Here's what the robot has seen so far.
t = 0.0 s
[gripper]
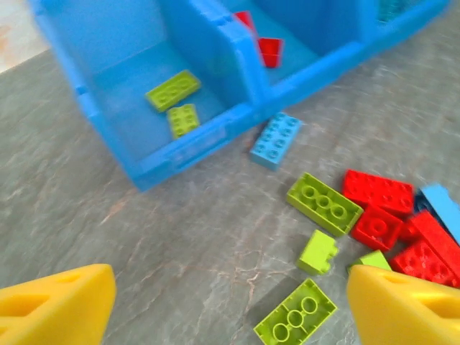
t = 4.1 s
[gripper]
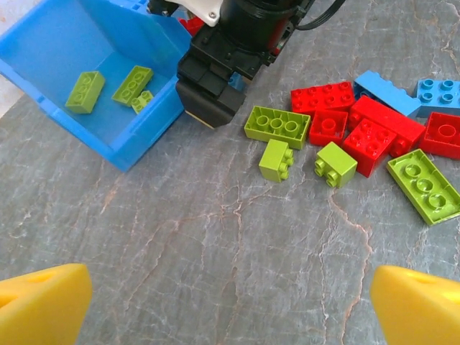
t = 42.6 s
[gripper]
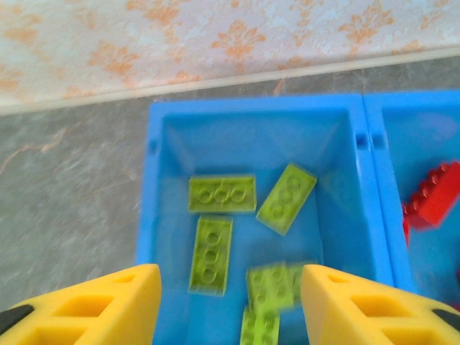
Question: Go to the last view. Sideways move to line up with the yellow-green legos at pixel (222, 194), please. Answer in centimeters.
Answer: 0.8 cm to the left.

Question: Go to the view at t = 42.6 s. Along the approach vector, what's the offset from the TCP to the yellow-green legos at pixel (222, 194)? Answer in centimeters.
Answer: Around 16.5 cm.

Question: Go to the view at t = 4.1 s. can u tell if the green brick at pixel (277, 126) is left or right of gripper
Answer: Right.

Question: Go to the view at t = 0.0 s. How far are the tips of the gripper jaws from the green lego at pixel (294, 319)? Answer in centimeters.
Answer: Around 17.3 cm.

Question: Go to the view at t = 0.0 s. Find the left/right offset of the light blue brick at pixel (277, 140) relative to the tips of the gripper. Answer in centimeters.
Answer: 5.0 cm to the right.

